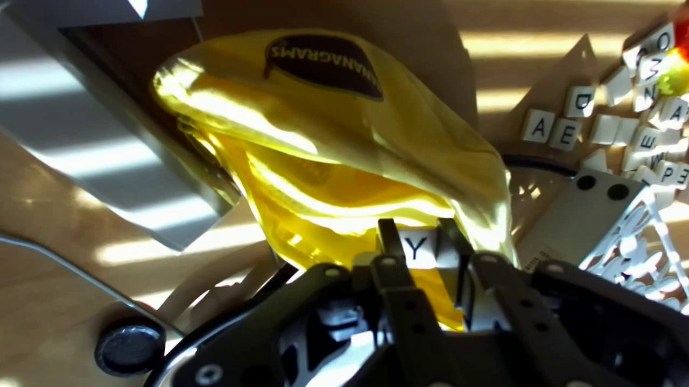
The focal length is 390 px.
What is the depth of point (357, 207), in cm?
17.0
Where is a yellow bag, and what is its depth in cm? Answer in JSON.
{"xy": [343, 147], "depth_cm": 14.3}
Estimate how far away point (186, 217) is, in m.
0.150
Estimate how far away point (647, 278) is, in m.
0.267
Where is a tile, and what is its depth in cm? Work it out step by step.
Pixel: (568, 128)
Edge pixels: (559, 149), (570, 120)
Span in pixels = sqrt((570 - 559)^2 + (149 - 120)^2) = 31 px
Real span: about 1.9 cm
Depth = focal length * real span / span in pixels = 390 * 1.9 / 31 = 23.9 cm
